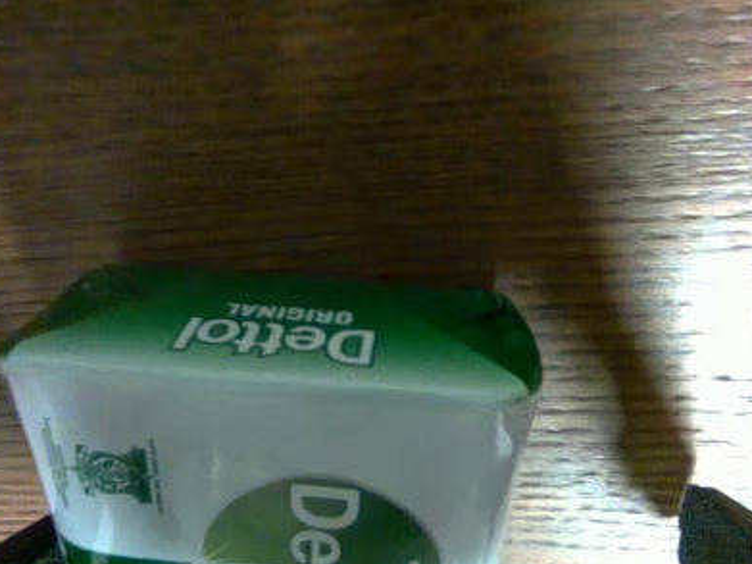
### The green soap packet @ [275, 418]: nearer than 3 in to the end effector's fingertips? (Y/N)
Y

